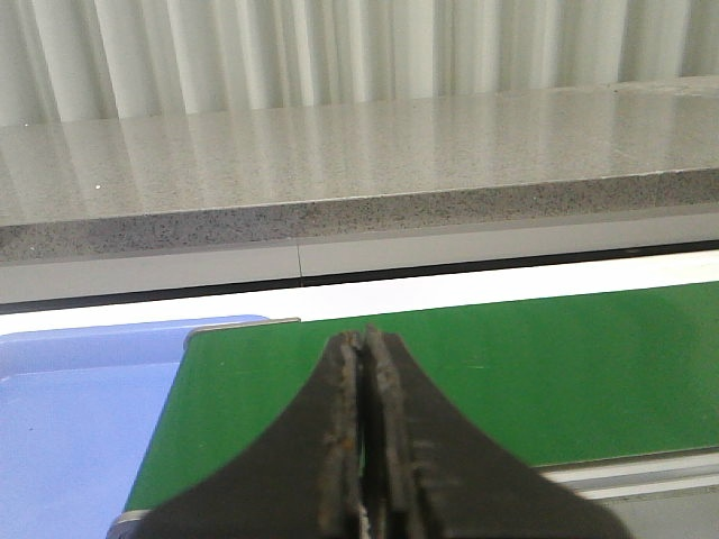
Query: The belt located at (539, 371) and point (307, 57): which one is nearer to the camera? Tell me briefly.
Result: Should be the belt located at (539, 371).
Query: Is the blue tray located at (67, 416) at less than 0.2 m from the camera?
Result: No
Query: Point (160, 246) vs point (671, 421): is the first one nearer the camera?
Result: No
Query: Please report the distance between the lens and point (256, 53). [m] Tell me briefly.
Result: About 0.954 m.
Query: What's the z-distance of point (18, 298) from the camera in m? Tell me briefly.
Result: Roughly 0.539 m.
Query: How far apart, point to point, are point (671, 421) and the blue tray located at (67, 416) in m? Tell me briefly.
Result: Looks like 0.377 m.
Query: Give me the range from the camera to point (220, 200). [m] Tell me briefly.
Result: The depth is 0.537 m.
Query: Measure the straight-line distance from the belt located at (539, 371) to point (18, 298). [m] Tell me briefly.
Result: I get 0.486 m.
